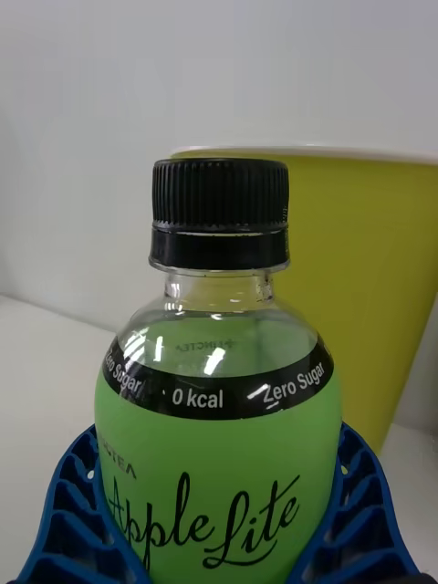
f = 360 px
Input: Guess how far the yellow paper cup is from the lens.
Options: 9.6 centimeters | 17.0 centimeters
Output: 17.0 centimeters
